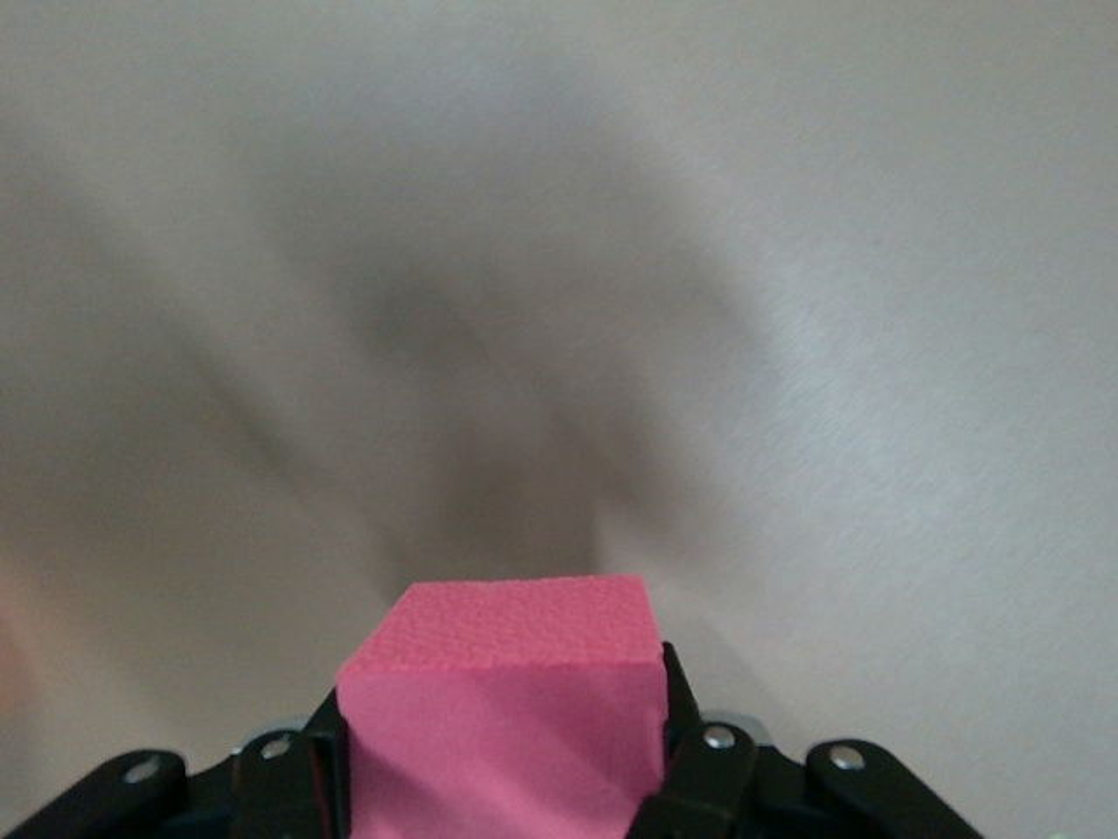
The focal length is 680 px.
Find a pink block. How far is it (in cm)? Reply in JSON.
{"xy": [502, 703], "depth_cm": 11.9}
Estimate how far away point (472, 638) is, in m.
0.133
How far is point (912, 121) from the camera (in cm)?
18.3
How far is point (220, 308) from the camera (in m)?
0.224
